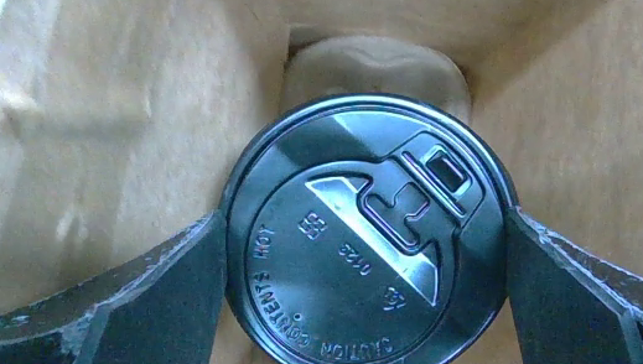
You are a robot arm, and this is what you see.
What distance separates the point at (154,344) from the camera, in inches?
About 3.9 inches
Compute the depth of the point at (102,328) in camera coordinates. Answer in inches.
About 3.1 inches
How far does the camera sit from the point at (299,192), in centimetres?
About 14.8 centimetres
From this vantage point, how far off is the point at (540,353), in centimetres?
About 11.1 centimetres
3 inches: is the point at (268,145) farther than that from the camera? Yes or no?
Yes
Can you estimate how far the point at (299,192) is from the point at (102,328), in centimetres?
About 7.5 centimetres
